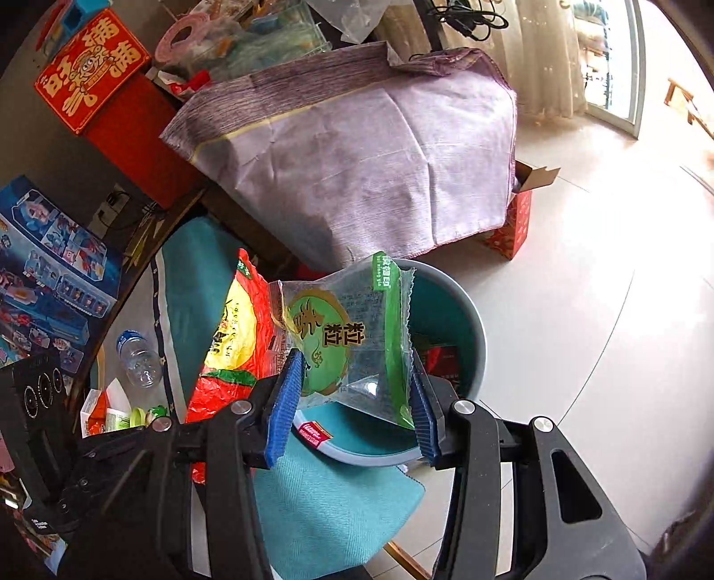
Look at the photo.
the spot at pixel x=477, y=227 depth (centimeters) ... 44.8
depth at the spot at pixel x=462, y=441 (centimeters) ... 6.4
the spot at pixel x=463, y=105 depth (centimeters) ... 35.8
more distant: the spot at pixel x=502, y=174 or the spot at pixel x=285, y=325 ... spot at pixel x=502, y=174
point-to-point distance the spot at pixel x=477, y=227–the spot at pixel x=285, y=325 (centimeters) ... 42.7
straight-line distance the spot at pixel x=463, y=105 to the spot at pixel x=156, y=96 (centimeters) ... 65.4
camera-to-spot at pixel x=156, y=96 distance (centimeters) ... 39.1
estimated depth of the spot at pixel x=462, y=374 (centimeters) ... 36.5
